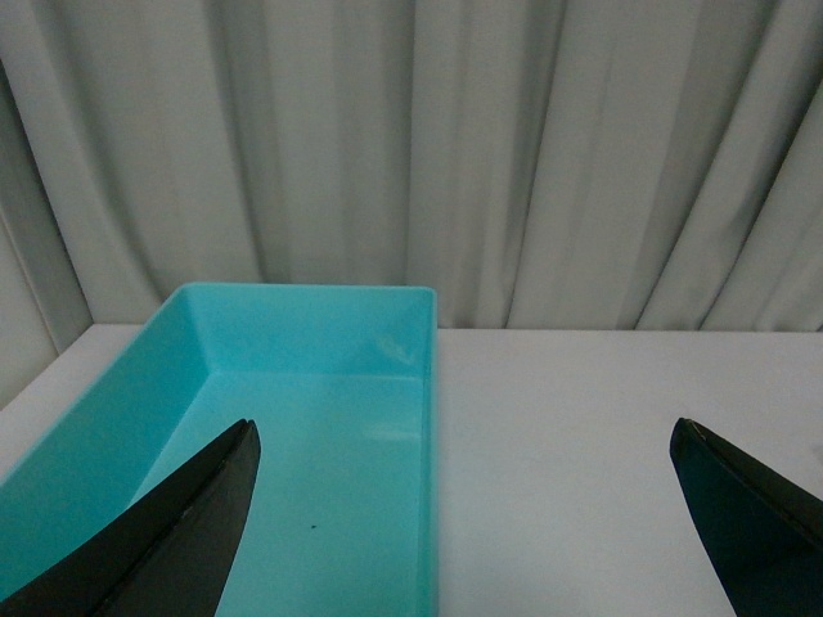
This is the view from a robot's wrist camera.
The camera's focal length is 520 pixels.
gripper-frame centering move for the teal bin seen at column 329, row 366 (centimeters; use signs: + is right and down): (-9, 24)
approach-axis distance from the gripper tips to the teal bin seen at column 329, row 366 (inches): 14
